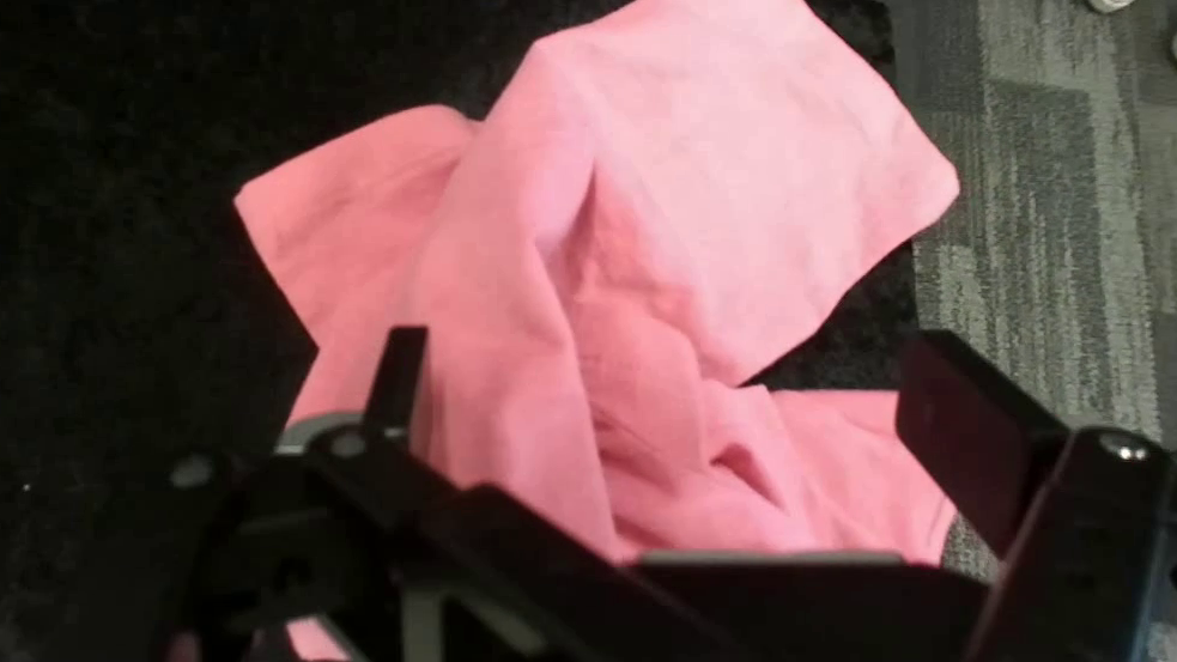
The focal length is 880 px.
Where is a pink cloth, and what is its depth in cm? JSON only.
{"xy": [655, 244], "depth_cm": 23.1}
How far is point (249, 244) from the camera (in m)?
0.24
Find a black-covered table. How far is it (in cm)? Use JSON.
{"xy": [31, 222], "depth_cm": 23.8}
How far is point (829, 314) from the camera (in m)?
0.25
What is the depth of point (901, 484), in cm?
23.0
